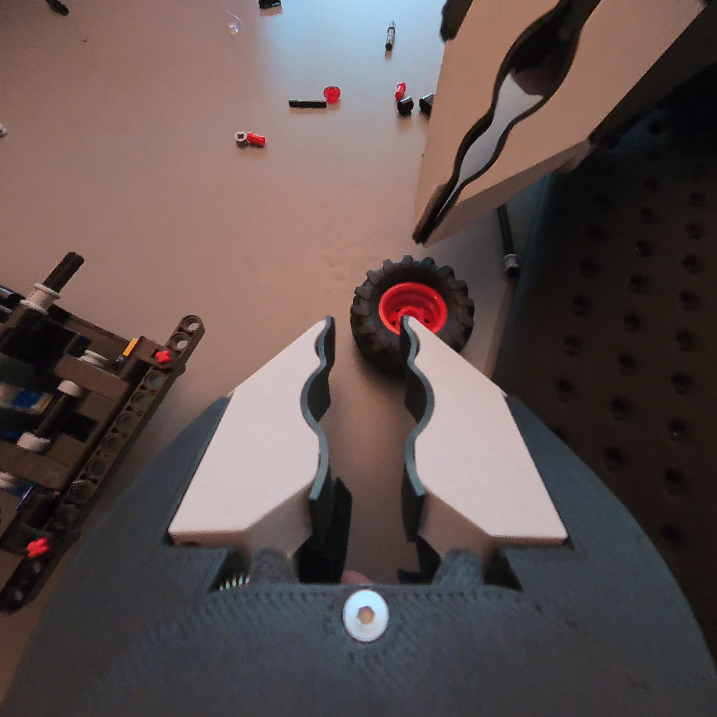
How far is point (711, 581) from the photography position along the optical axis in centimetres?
12.7

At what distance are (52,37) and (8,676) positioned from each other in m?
0.367

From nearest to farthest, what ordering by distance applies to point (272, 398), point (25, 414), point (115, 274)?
point (272, 398), point (25, 414), point (115, 274)

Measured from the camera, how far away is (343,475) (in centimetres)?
16.1

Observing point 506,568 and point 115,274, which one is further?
point 115,274

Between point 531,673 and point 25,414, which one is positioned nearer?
point 531,673

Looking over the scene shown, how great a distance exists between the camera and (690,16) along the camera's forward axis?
0.105 m

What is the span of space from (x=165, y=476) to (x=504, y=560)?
0.213 ft

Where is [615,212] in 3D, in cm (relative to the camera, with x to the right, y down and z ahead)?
(13.2, -7.4, 18.5)

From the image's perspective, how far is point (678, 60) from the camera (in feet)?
0.355

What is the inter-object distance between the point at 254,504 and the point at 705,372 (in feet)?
0.632

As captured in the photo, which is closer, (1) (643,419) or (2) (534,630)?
(2) (534,630)

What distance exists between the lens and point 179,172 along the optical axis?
0.219m

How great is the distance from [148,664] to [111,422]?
4.11 inches

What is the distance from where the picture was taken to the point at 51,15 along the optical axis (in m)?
0.268

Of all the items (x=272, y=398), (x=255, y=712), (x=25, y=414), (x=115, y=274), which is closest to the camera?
(x=255, y=712)

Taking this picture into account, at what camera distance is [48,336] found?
128mm

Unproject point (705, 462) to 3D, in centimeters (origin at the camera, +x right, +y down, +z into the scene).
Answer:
(13.9, 4.2, 14.2)

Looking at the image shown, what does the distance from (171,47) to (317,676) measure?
1.151 ft

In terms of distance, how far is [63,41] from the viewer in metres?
0.258

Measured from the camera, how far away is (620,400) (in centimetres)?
15.1

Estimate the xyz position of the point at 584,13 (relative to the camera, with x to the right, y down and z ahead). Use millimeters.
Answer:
(69, -105, 111)

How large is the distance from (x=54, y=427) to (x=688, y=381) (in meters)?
0.248
